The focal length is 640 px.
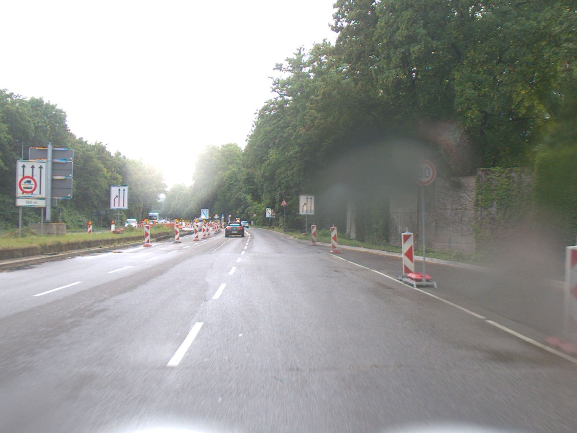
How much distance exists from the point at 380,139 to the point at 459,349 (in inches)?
1136

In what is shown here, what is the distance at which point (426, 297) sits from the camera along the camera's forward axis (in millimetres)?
13349

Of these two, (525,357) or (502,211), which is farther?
(502,211)

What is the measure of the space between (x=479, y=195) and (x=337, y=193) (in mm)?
44254

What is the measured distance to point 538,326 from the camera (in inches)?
383

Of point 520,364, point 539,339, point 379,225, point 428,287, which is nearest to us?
point 520,364

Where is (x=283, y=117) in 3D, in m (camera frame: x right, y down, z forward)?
(-0.50, -10.19, 68.88)

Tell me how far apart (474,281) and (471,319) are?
709 centimetres

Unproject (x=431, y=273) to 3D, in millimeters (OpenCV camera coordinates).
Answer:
(4368, 1670, 19288)

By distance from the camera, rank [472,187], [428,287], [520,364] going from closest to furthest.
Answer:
[520,364], [428,287], [472,187]

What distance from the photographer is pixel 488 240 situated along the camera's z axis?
26.0 meters

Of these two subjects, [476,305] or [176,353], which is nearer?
[176,353]

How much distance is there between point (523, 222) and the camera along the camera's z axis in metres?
25.2

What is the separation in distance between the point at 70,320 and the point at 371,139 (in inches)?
1106

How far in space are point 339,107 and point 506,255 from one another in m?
13.7

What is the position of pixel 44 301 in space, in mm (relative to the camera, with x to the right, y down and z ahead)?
(-4535, 1505, 12005)

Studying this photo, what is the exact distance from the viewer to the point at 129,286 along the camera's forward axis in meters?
15.0

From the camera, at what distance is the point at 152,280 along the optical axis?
55.5 ft

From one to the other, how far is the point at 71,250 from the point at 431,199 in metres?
19.0

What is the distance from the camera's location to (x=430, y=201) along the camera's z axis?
35.4 metres

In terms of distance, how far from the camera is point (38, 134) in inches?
3038

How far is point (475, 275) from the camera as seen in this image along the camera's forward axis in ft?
62.0

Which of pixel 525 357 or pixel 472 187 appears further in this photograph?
pixel 472 187
